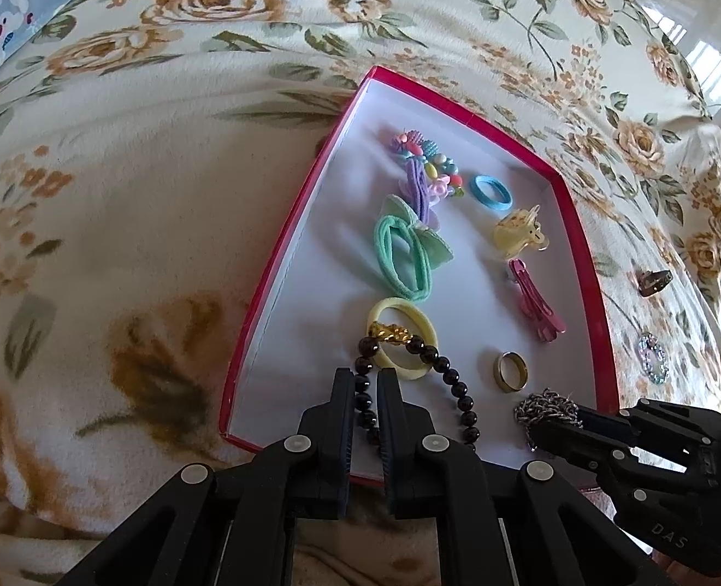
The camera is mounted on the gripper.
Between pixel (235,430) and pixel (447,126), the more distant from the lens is pixel (447,126).
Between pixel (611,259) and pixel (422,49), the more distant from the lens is pixel (422,49).
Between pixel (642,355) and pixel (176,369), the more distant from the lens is pixel (642,355).
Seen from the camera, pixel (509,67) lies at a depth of 44.9cm.
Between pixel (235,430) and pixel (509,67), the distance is 63.6cm.
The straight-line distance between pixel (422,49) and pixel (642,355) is 47.6cm.
